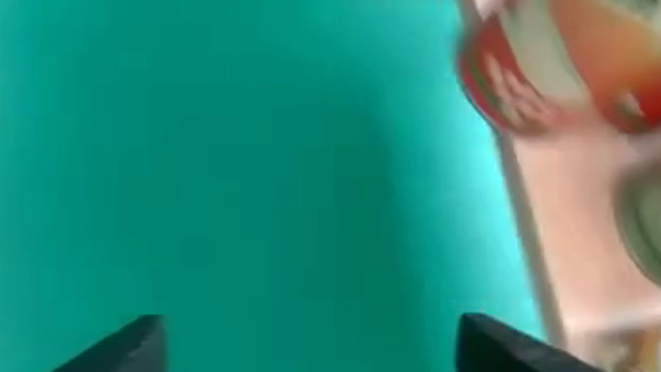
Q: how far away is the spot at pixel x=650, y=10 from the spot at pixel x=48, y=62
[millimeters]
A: 309 mm
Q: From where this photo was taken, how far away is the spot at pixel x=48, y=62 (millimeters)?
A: 365 mm
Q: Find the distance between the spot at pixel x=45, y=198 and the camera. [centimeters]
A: 33.2 cm
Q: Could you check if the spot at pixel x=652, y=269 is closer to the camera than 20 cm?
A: No
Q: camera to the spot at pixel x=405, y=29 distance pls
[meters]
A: 0.497 m
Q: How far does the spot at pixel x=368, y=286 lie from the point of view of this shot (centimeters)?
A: 39.9 cm
